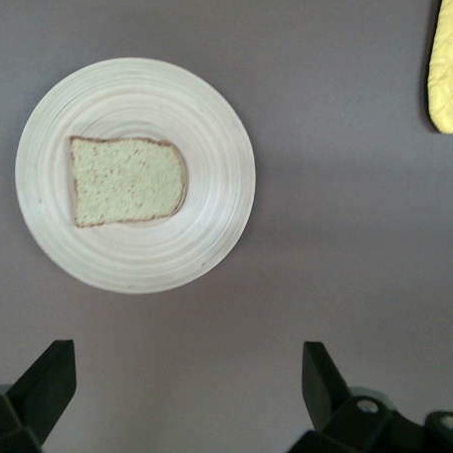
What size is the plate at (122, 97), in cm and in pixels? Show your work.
Real size: about 30.5 cm
Edge pixels: (15, 175), (254, 175)
Size in the image = 254 - 15 = 239 px
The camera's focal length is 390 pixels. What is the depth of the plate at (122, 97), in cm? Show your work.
Depth = focal length * real size / size in the image = 390 * 30.5 / 239 = 49.8 cm
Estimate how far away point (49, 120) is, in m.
0.472
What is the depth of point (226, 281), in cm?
58.5
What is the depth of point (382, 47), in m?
0.542
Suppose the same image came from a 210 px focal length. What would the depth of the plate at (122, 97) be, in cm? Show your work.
Depth = focal length * real size / size in the image = 210 * 30.5 / 239 = 26.8 cm
